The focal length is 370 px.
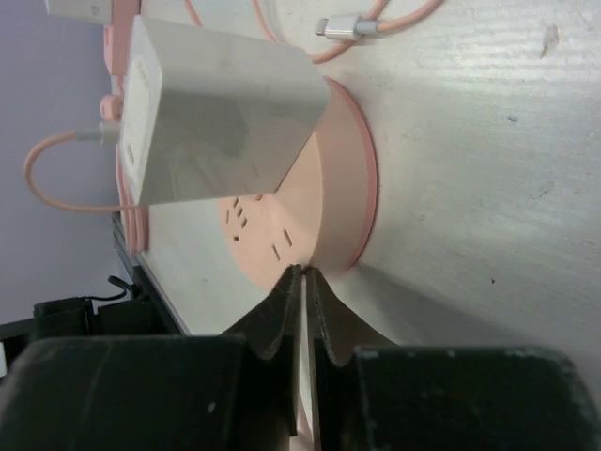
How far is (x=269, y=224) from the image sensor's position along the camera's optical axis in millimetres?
164

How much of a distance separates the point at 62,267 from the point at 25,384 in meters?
0.764

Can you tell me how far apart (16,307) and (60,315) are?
364 millimetres

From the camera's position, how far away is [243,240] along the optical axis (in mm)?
186

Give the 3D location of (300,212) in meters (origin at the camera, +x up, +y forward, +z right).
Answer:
(0.007, 0.144, -0.003)

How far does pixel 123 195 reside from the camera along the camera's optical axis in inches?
18.54

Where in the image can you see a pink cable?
(29, 168)

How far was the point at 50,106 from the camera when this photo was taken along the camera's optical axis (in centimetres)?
57.3

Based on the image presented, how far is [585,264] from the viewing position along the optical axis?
0.094 meters

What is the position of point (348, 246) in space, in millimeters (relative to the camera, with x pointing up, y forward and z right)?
(-6, 151, 17)

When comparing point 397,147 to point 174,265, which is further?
point 174,265

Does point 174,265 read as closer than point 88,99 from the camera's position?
Yes

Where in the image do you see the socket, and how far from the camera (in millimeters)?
(324, 216), 135 millimeters

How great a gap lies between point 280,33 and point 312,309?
0.154 meters

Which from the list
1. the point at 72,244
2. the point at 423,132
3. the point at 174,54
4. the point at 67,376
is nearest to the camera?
the point at 67,376

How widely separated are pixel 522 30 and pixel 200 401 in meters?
0.118

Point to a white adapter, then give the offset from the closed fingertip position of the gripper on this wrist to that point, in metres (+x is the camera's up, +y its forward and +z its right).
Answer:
(216, 113), offset (0.051, -0.045, -0.025)

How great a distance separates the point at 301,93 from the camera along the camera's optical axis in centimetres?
11.4

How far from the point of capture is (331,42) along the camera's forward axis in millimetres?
161

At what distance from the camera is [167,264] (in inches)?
16.83
